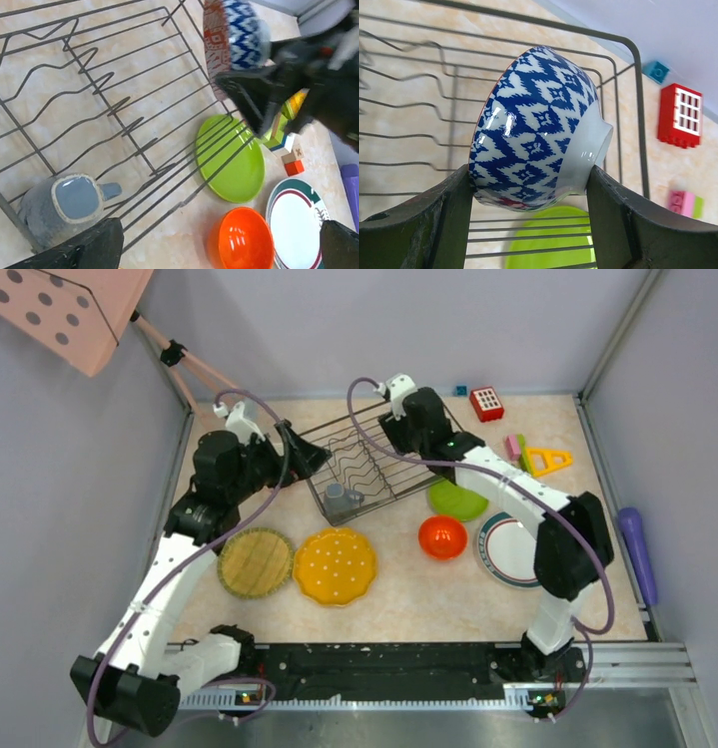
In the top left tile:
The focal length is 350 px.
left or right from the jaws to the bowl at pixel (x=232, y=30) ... right
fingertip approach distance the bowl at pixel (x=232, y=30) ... 9.2 inches
